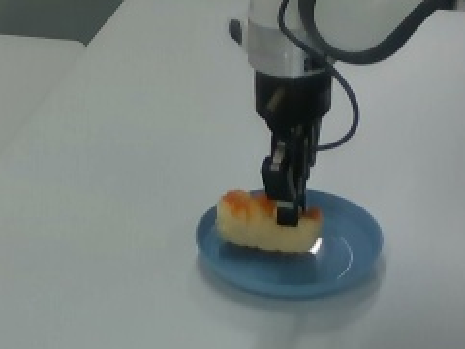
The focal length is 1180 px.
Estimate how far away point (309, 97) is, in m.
1.135
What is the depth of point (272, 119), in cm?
115.7
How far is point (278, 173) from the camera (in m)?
1.158
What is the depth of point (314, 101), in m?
1.140
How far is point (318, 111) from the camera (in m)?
1.148
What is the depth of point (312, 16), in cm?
98.2
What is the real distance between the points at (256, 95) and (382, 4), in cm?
22.9
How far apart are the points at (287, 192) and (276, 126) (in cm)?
6.9
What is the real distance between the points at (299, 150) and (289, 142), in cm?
2.8
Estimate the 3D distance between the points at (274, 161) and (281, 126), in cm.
3.5
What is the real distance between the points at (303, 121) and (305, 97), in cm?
2.5
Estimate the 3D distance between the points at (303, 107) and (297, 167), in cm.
7.5
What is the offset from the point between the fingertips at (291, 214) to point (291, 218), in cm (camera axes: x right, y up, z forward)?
-0.5, -0.6, -2.7
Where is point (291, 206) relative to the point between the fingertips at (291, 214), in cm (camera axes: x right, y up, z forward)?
-0.7, 0.5, -3.6
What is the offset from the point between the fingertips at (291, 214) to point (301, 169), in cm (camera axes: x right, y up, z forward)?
-0.3, 4.0, -6.4
